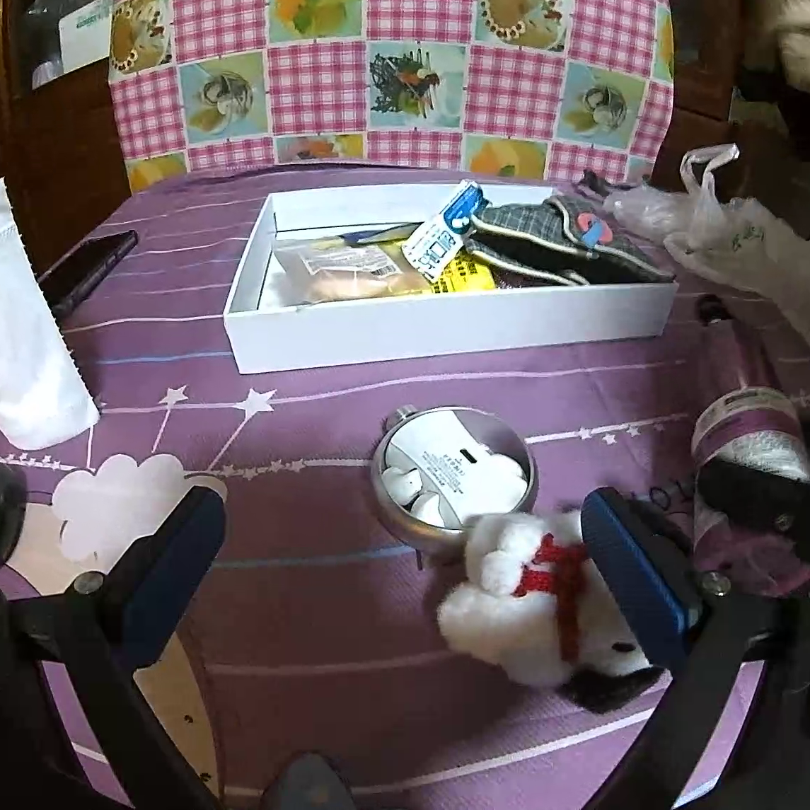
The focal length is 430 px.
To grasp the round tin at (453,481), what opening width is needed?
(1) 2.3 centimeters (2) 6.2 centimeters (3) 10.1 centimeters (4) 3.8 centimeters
(2)
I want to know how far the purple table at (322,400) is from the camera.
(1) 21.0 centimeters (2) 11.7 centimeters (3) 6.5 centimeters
(1)
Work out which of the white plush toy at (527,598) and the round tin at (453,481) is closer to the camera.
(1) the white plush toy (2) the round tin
(1)
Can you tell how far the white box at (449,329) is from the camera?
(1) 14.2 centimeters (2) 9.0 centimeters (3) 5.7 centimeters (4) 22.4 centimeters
(4)
